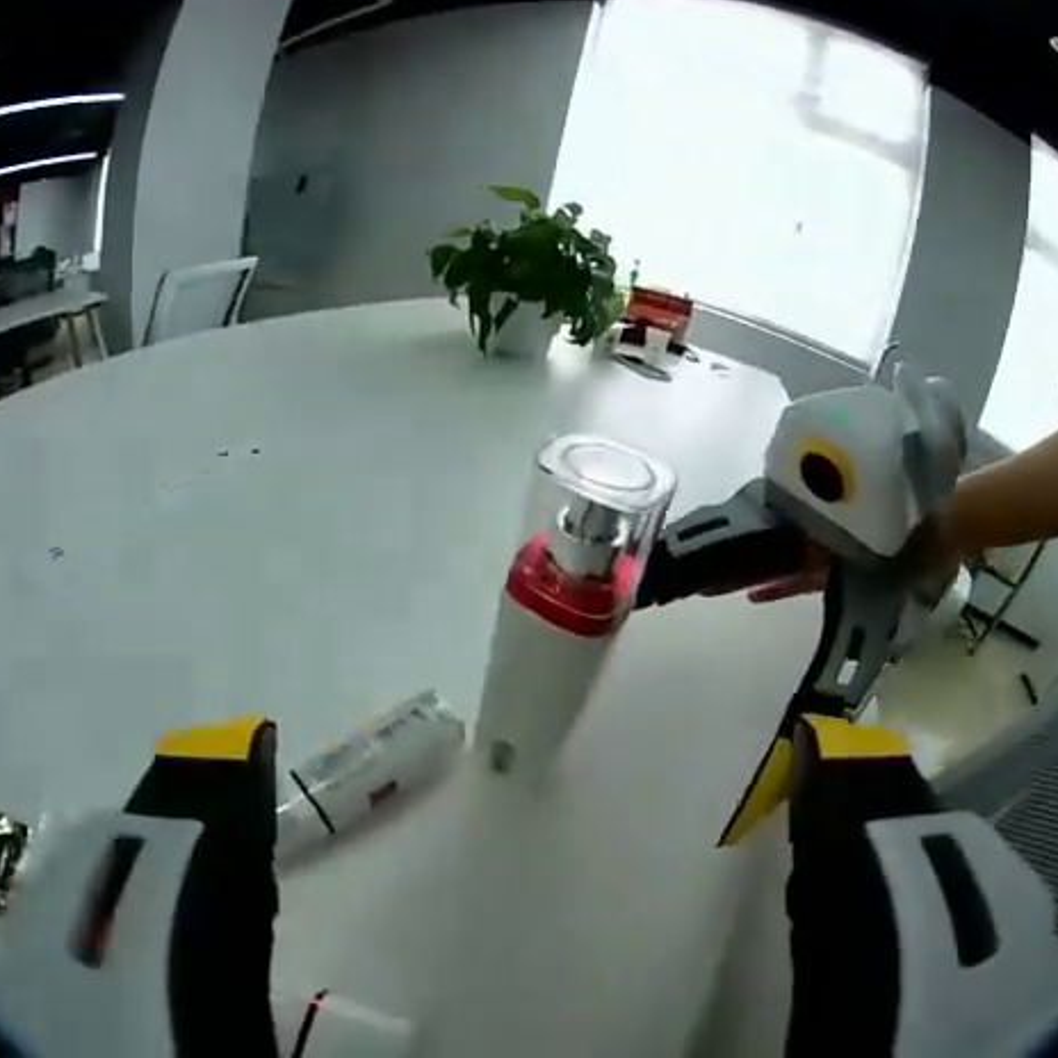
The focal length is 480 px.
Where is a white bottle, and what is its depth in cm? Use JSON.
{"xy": [598, 498], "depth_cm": 12.4}
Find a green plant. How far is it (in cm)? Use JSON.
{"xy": [543, 261], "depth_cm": 77.8}
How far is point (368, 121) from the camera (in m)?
2.142
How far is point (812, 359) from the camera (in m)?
1.919
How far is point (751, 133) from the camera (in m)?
1.593
